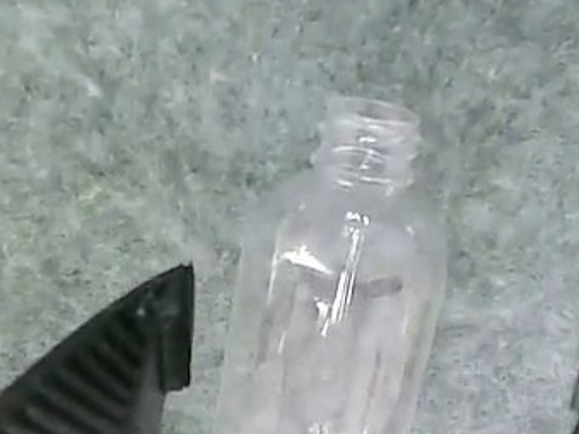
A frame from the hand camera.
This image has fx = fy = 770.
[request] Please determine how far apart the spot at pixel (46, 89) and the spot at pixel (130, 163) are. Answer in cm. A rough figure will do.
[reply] 2 cm
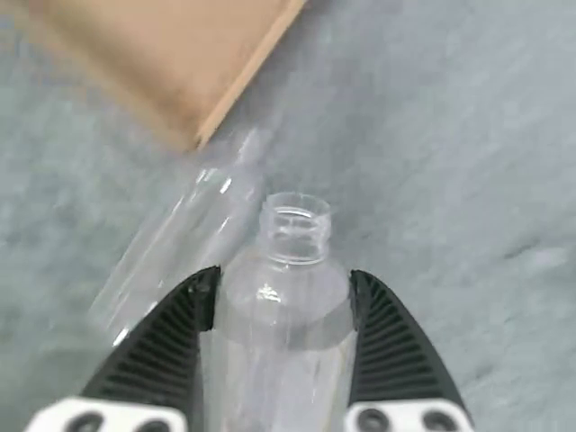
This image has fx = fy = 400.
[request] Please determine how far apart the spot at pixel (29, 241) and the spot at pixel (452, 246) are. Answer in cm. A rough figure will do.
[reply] 24 cm
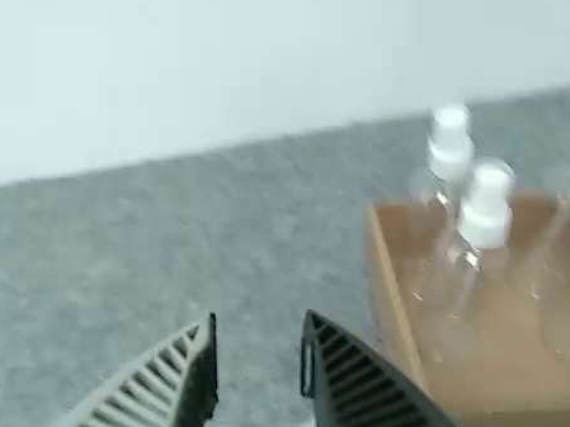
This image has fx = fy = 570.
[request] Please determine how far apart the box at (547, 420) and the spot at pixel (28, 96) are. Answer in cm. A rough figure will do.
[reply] 40 cm
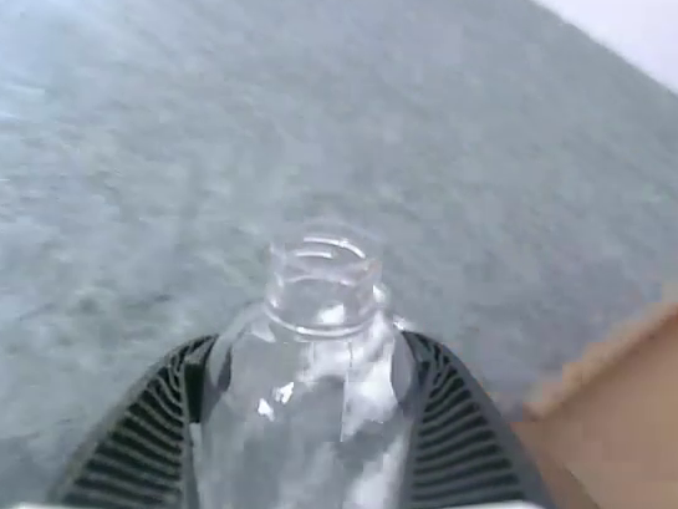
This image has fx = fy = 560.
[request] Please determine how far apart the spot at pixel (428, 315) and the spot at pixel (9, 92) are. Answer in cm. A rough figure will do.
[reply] 25 cm
